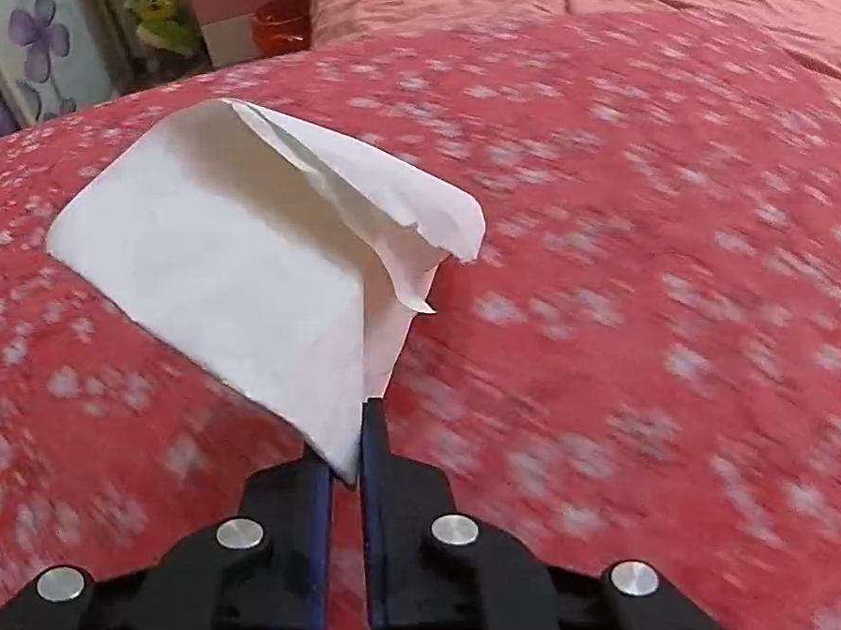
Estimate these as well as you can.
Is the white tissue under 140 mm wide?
Yes
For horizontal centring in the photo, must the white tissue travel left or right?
Right
